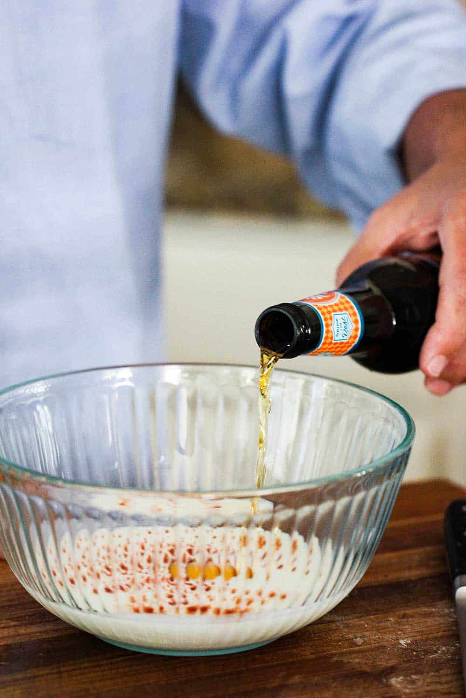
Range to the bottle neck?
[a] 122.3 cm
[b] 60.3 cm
[b] 60.3 cm
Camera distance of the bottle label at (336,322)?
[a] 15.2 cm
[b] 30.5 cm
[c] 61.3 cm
[c] 61.3 cm
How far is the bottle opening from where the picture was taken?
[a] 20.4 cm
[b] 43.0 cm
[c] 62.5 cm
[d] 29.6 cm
[c] 62.5 cm
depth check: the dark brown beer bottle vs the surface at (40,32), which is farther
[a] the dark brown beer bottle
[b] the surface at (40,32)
[b] the surface at (40,32)
